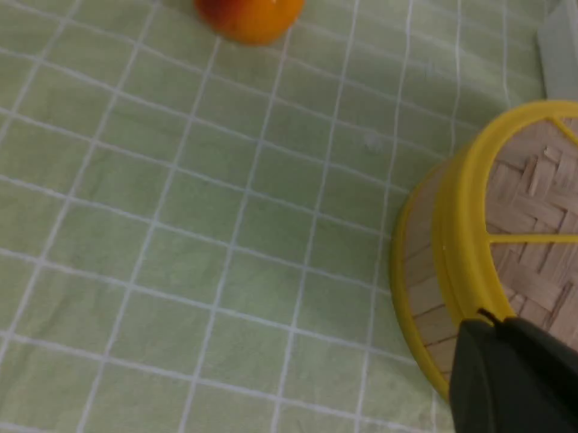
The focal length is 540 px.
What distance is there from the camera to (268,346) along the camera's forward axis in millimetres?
310

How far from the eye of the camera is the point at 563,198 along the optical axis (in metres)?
0.310

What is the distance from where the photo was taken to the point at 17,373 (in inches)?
10.36

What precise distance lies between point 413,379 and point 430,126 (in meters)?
0.197

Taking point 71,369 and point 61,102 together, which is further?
point 61,102

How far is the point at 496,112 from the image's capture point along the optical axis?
458 millimetres

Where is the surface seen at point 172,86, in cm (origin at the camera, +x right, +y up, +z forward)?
(-7.8, 8.7, 36.4)

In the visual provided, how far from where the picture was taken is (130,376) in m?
0.279

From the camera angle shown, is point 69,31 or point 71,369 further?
point 69,31

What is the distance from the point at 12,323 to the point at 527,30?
0.495m

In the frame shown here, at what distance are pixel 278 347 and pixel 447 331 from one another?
9.5cm

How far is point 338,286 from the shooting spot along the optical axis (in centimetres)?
34.1

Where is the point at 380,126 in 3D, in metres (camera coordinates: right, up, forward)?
(0.069, 0.067, 0.409)

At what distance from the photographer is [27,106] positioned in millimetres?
324

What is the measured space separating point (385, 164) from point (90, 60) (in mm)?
212

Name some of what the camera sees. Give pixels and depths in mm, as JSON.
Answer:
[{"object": "steamer basket", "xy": [422, 283], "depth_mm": 314}, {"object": "lid", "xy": [556, 210], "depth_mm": 306}]

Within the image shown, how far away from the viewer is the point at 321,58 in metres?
0.418

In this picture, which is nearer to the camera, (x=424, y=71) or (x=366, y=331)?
(x=366, y=331)
